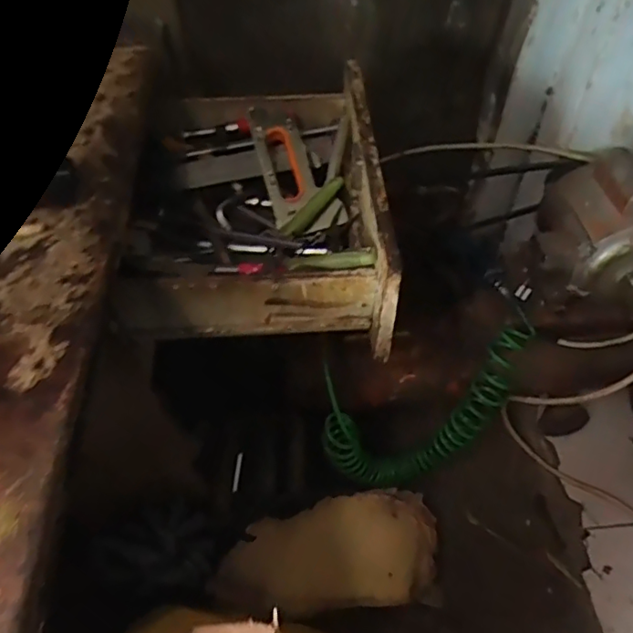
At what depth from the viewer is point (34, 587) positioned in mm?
331

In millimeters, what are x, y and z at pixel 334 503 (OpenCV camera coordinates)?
(28, 291, 898)

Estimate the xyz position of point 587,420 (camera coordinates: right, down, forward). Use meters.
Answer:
(0.529, 0.204, 1.123)

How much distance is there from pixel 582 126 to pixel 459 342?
41.3 centimetres

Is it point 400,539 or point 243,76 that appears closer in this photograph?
point 243,76

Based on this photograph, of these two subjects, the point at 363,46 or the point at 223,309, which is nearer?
the point at 223,309

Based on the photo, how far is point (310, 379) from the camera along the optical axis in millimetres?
949

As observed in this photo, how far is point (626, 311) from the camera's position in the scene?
3.052 ft

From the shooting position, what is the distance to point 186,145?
733mm

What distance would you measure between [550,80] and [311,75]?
0.40 metres

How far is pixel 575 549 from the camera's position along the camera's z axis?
40.19 inches

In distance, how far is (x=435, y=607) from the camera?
935mm

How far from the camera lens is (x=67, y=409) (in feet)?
1.31

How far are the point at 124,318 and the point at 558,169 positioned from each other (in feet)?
2.40

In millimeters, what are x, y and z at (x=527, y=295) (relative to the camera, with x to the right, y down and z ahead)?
(339, -34, 926)

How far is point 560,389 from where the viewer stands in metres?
1.02

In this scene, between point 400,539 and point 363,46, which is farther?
point 400,539

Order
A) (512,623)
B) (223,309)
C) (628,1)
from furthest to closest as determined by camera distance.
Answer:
(512,623) → (628,1) → (223,309)

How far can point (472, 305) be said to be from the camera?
3.242 ft

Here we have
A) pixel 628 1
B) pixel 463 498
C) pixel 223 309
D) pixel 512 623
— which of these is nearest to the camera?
pixel 223 309

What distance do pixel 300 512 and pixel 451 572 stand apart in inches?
12.15

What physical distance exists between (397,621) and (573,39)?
36.61 inches

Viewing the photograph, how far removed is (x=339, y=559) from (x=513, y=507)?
1.260 feet
